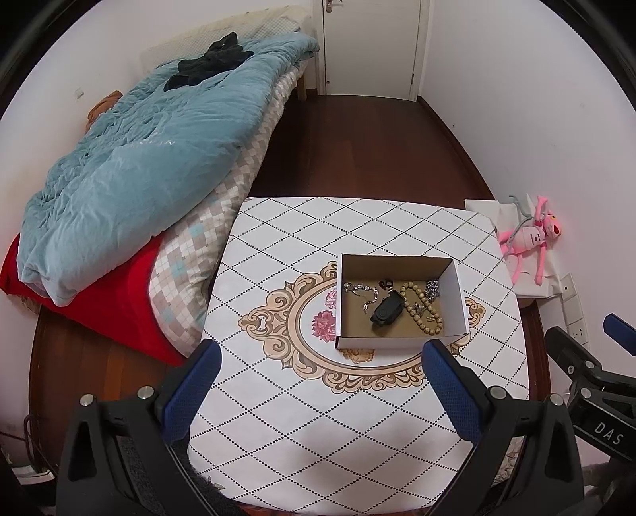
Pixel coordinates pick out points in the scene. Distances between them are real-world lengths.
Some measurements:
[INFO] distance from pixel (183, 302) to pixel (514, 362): 59.4 centimeters
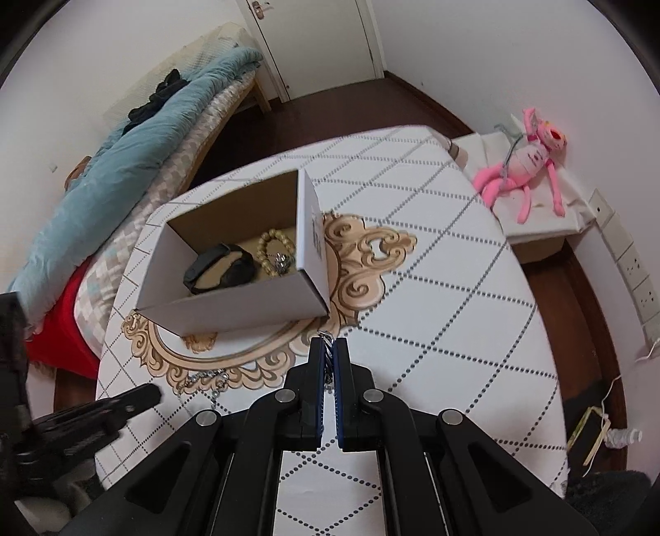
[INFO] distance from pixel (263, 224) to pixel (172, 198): 45.8 centimeters
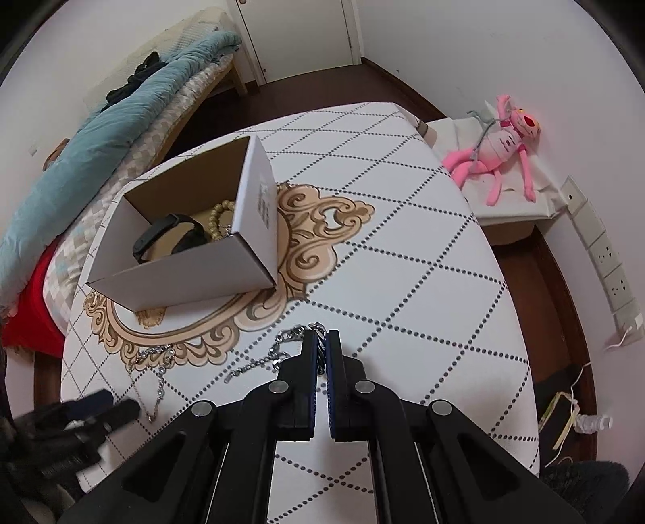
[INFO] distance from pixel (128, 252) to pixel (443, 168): 35.6 centimeters
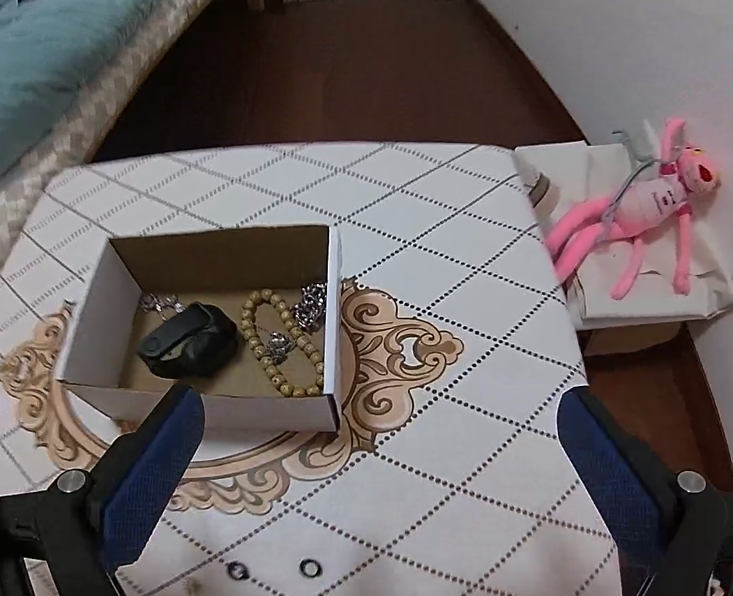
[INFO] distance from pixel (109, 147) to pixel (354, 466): 136.2 centimeters
